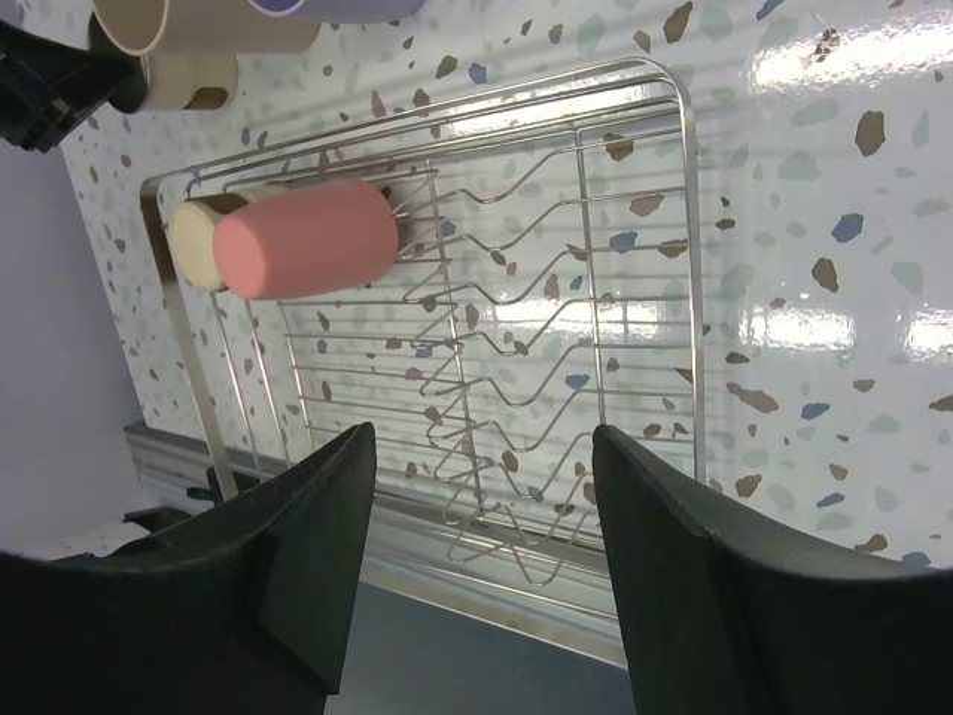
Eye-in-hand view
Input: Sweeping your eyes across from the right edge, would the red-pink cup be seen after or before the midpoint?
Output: after
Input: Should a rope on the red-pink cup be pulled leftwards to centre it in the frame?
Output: no
